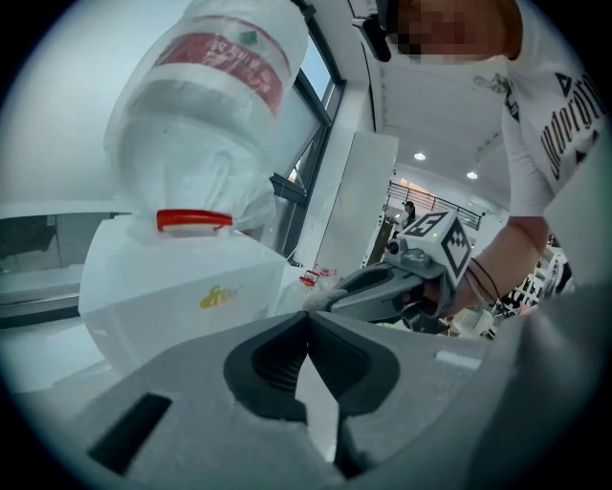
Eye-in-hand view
(1) How far back from the dispenser seen at (181, 288) is the point at (305, 189) along the optical axis? Round it.
Solution: approx. 127 centimeters
(2) I want to know how far the point at (439, 233) is from the camera. Round it.
Solution: approx. 12 centimeters
(3) Of the point at (328, 130) and the point at (184, 187), which is a longer way from the camera?
Solution: the point at (328, 130)
(4) Find the distance between the point at (339, 167) and the camera. Round it.
Solution: approx. 128 centimeters
(5) Find the distance between the point at (397, 126) and the camera. Round it.
Solution: approx. 188 centimeters
(6) Find the depth of the point at (386, 122). Round it.
Solution: approx. 189 centimeters
(7) How far is the point at (328, 130) away from the dispenser seen at (181, 288)? Round it.
Solution: approx. 171 centimeters
